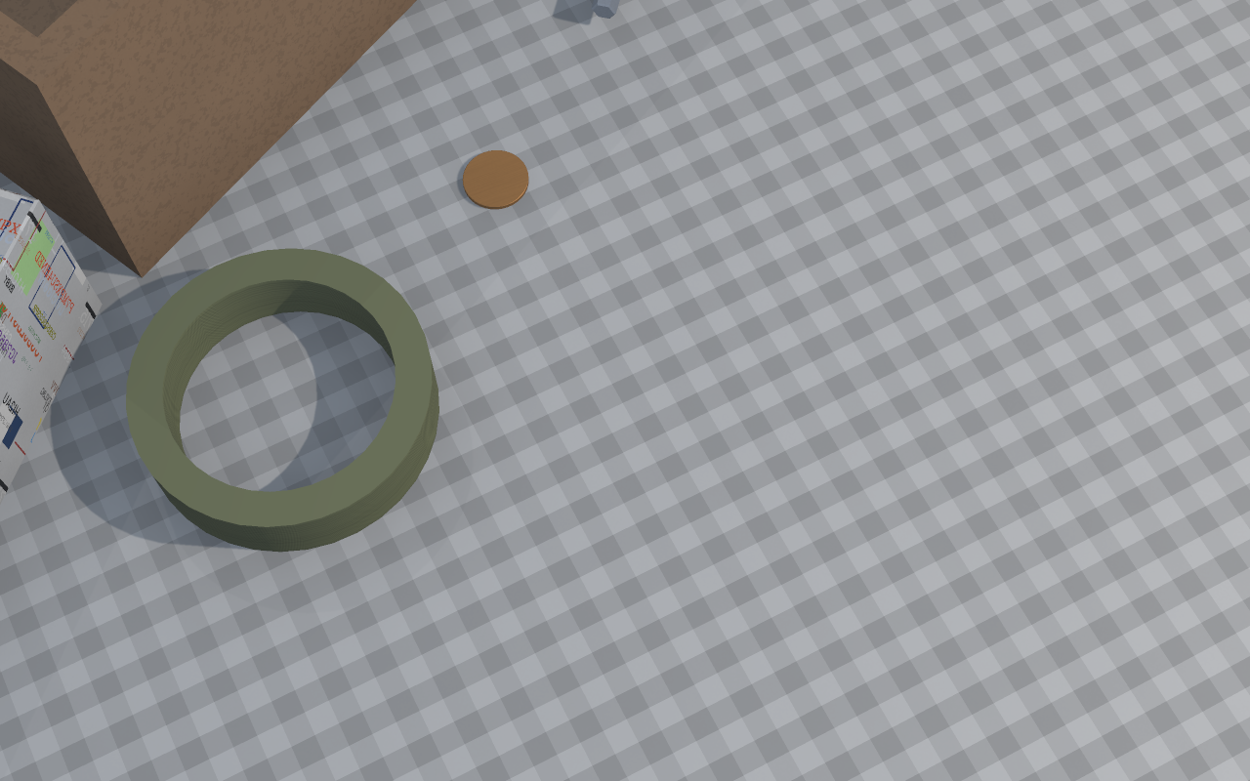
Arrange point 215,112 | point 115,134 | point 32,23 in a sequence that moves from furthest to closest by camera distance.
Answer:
point 32,23, point 215,112, point 115,134

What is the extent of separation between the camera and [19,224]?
0.55 meters

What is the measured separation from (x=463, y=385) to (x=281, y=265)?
0.07m

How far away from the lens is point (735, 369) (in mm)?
613

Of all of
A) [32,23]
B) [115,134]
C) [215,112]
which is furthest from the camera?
[32,23]

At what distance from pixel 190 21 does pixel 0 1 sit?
0.493 feet

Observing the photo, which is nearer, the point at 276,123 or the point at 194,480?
the point at 194,480

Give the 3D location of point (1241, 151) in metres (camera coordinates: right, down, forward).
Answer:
(0.222, -0.086, 0.647)

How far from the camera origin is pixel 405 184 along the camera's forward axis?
0.64 meters

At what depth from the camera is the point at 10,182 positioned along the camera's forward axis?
0.65 meters

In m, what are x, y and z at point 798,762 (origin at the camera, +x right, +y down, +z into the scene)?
(0.054, 0.116, 0.558)

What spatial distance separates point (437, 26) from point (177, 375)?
0.555 ft

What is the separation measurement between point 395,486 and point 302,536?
0.111 feet

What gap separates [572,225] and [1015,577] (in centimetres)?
19.6

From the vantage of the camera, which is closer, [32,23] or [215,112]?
[215,112]

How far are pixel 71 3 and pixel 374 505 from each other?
24.1 centimetres

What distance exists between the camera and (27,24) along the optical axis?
0.67m

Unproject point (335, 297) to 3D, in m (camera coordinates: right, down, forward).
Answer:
(-0.098, -0.031, 0.606)

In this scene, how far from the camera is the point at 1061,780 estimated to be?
0.56 m

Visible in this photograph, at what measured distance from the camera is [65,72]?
1.730 ft

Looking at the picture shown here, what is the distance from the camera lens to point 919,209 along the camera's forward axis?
638 millimetres

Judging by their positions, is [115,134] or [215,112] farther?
[215,112]

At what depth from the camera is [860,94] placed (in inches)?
25.91
